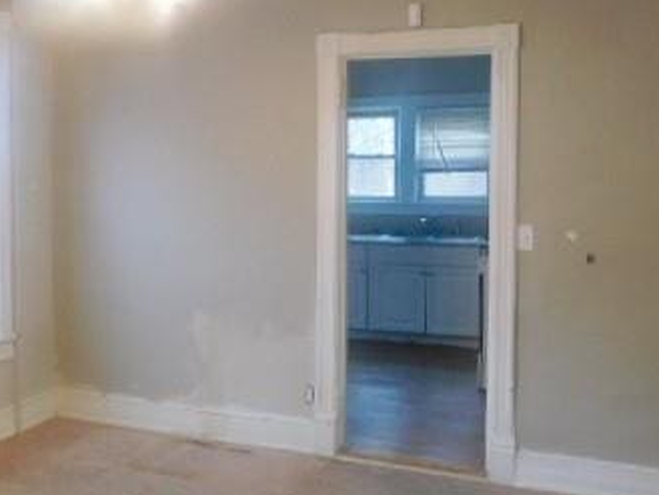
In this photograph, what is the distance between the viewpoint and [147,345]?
4765 millimetres

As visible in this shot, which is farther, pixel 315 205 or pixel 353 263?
pixel 353 263

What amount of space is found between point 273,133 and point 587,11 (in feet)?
5.10

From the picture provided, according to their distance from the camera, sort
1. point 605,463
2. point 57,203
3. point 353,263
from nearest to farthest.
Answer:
point 605,463
point 57,203
point 353,263

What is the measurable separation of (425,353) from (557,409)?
2788 mm

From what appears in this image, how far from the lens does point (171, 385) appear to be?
4747mm

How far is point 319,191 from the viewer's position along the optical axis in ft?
14.3

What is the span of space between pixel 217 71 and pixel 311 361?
5.13ft

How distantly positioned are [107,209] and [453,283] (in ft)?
10.2

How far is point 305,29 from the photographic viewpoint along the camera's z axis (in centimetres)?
433

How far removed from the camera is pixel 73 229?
15.8ft

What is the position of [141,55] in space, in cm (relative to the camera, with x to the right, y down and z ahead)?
(-101, -104, 459)

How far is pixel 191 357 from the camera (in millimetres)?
4695

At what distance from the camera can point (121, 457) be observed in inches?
169

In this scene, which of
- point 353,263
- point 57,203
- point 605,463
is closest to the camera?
point 605,463

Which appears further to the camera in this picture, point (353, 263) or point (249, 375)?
point (353, 263)

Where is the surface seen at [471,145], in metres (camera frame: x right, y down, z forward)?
(1.17, -0.86, 7.48)

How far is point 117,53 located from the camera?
4637 mm

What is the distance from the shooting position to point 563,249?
408 cm

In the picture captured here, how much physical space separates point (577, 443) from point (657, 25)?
1.86 m

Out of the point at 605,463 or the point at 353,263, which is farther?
the point at 353,263

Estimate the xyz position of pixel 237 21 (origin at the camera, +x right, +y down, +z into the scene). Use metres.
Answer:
(-0.47, -1.16, 4.42)

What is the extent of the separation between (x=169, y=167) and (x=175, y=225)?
31 cm
